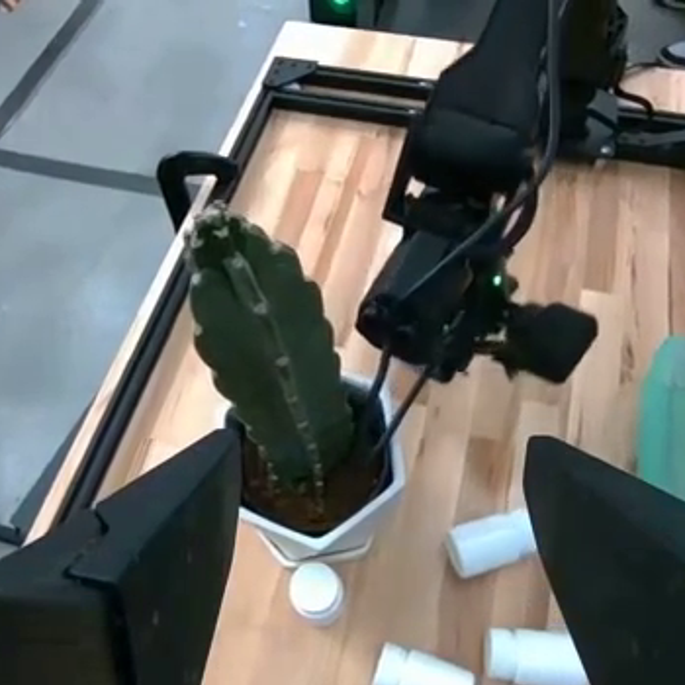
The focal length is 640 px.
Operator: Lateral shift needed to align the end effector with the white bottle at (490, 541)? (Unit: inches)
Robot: Close to 4.5 inches right.
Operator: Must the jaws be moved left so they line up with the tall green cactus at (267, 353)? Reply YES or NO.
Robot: YES
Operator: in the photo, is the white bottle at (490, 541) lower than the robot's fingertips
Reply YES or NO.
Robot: YES.
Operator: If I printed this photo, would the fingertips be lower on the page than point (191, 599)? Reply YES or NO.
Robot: NO.
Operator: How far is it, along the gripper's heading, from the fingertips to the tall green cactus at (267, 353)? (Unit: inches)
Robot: I'd say 7.7 inches.
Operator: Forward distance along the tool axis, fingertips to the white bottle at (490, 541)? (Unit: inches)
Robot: Roughly 13.3 inches.
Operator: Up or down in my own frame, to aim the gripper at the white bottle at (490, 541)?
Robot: It's down in the gripper's frame.
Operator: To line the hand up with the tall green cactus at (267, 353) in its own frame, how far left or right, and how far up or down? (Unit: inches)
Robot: Shift 1.7 inches left and 1.9 inches down.
